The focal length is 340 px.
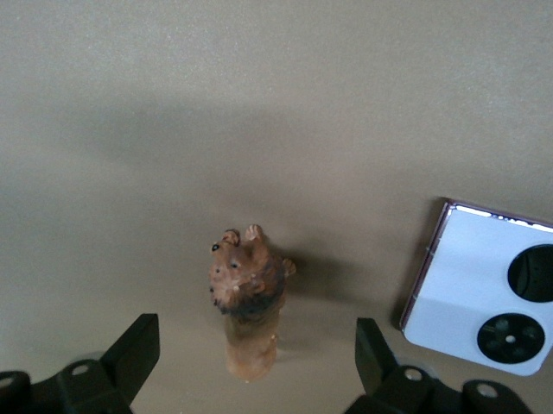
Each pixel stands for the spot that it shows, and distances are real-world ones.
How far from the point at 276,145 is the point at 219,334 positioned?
13.5 cm

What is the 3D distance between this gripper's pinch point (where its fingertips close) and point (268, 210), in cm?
7.1

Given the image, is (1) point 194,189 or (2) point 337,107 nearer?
(2) point 337,107

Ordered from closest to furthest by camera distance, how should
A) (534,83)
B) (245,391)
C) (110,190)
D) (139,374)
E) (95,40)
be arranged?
(139,374)
(534,83)
(95,40)
(110,190)
(245,391)

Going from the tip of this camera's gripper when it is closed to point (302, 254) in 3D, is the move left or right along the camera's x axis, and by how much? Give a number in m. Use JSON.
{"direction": "right", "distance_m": 0.024}

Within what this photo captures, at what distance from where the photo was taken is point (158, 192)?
21.0cm

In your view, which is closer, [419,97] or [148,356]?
[148,356]

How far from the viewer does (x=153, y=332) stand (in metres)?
0.145

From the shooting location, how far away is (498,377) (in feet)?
0.646

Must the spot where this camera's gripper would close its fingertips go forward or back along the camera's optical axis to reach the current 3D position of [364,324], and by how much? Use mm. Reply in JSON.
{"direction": "back", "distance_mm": 23}

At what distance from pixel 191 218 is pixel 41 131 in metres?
0.115

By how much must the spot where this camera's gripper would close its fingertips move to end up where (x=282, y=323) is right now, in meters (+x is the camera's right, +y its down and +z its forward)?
(0.012, 0.011, 0.053)

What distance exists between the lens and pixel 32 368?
0.278 m

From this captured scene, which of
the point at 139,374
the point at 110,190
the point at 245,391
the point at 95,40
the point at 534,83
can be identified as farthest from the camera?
the point at 245,391

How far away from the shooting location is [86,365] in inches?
4.31

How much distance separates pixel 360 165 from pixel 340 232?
0.040 metres

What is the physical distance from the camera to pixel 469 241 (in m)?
0.165

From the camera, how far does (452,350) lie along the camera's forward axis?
181 millimetres

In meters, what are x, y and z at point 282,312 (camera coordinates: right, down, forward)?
(0.002, 0.066, 0.215)

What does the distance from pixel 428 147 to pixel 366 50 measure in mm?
58

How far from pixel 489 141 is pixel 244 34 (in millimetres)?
136

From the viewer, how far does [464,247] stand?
0.546ft

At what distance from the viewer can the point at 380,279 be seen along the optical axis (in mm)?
196

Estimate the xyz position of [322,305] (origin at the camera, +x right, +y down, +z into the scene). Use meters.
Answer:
(0.027, 0.059, 0.208)

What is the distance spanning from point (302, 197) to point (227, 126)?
5.9cm

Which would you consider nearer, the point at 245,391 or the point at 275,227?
the point at 275,227

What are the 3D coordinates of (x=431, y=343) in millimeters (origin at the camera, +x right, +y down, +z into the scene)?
(84, 74, 184)
